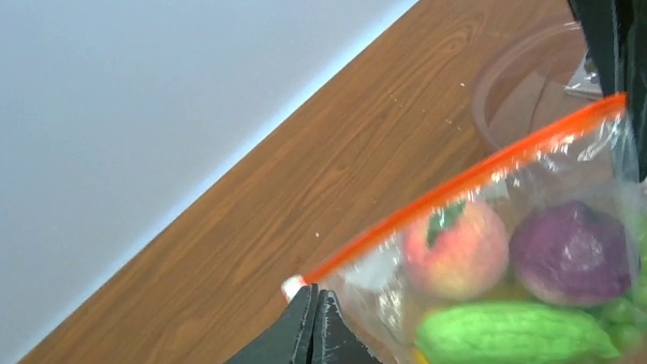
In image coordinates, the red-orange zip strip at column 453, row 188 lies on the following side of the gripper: right.
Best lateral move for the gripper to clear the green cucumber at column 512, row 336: left.
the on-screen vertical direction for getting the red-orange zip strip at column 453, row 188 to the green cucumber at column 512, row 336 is down
